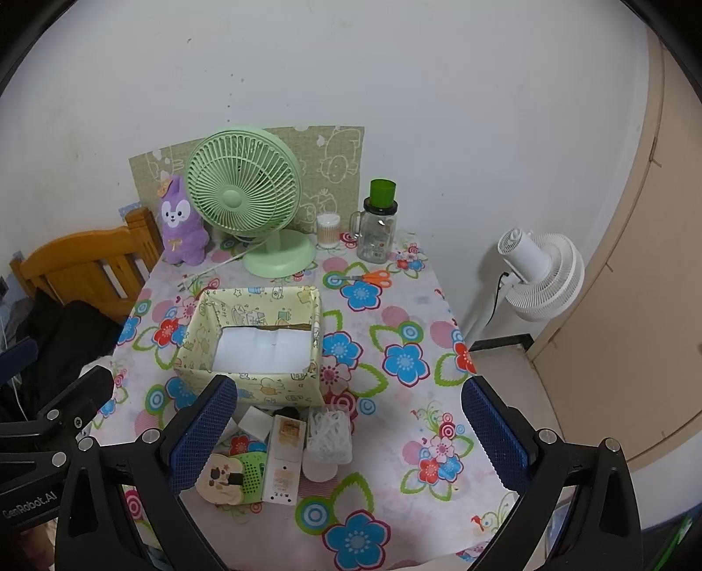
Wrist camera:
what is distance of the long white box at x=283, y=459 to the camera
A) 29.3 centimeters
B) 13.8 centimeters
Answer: A
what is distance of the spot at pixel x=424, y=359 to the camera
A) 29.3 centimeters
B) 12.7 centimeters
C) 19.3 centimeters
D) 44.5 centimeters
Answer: D
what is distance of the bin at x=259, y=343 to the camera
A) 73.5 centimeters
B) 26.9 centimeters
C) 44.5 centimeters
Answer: C
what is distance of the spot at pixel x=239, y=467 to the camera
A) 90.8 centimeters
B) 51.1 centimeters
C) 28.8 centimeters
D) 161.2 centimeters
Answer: C
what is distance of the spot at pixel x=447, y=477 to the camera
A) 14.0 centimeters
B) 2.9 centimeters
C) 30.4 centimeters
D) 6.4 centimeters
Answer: C
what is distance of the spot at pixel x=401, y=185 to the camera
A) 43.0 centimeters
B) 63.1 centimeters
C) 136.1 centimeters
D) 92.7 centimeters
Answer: B
